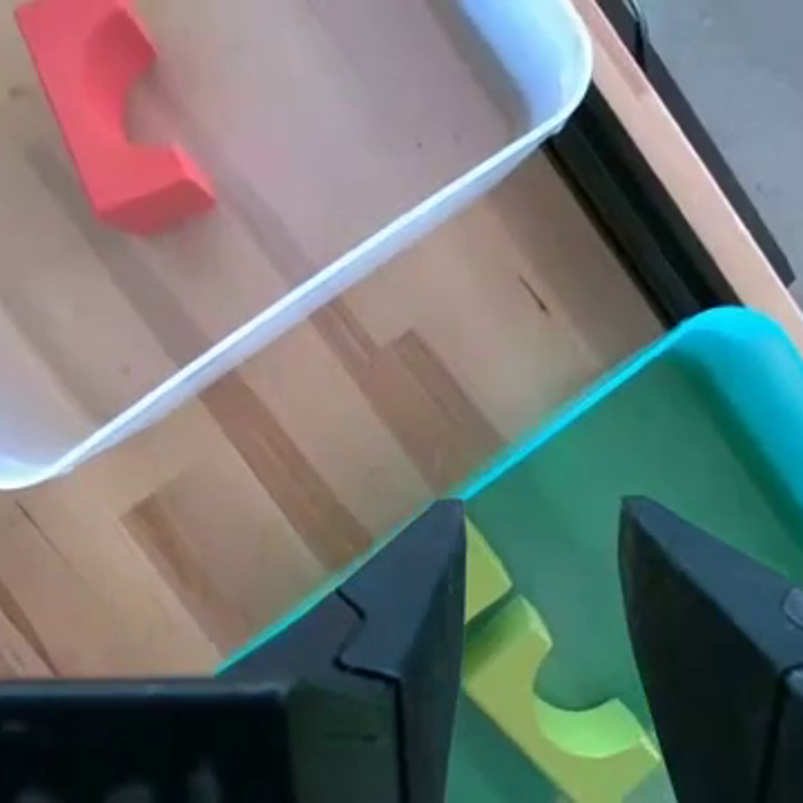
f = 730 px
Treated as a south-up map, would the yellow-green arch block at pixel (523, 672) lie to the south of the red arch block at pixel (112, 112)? no
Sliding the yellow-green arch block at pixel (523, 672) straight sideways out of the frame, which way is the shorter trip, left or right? right
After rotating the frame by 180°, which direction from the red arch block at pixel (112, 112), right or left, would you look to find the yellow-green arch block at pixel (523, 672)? left
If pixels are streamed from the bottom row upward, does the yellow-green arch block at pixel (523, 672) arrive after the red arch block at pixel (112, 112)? no
